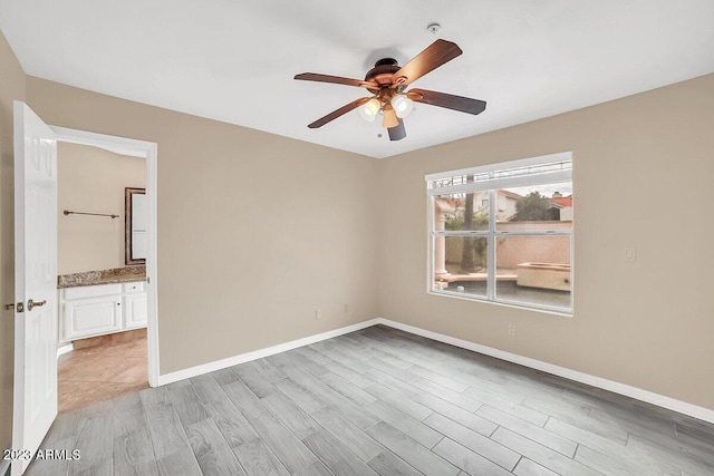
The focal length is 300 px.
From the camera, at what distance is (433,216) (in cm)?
421

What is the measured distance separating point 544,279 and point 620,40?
2.22 meters

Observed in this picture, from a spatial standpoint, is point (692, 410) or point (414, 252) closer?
point (692, 410)

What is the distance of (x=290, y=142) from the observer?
3719 mm

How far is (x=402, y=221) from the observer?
14.8 feet

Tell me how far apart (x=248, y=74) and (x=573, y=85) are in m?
2.57

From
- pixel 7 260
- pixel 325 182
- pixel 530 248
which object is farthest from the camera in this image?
pixel 325 182

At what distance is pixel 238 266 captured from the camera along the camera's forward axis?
332cm

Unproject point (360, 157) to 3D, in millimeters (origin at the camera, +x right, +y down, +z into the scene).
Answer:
(59, -1218, 4551)

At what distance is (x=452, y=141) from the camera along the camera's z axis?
384 centimetres

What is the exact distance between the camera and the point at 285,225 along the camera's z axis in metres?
3.69

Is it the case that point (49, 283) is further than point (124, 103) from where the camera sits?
No

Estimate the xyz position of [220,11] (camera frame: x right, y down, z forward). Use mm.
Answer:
(-743, -1231, 1631)

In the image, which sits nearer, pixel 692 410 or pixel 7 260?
pixel 7 260

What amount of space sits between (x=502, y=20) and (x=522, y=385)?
2.94 meters

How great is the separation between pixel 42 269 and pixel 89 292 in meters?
2.12

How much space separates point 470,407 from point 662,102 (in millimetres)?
2969

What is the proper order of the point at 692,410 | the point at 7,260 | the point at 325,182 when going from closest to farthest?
the point at 7,260 → the point at 692,410 → the point at 325,182

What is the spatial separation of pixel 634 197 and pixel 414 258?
95.5 inches

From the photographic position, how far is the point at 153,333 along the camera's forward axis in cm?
279

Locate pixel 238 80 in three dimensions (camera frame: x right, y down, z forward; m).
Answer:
(-0.93, -1.24, 2.36)

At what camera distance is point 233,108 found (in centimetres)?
288

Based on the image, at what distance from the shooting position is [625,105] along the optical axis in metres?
2.63
